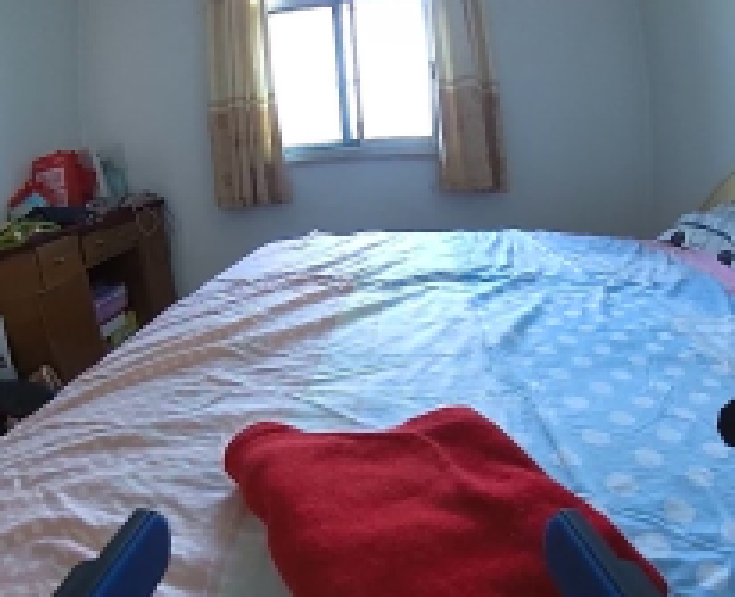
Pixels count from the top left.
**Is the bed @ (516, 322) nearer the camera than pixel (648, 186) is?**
Yes

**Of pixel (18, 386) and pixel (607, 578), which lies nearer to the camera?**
Pixel (607, 578)

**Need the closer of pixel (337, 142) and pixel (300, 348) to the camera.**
Pixel (300, 348)

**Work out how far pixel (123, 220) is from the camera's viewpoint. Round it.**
2.0 meters

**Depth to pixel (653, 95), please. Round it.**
2.0 meters

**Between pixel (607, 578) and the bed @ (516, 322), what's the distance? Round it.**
0.6 meters

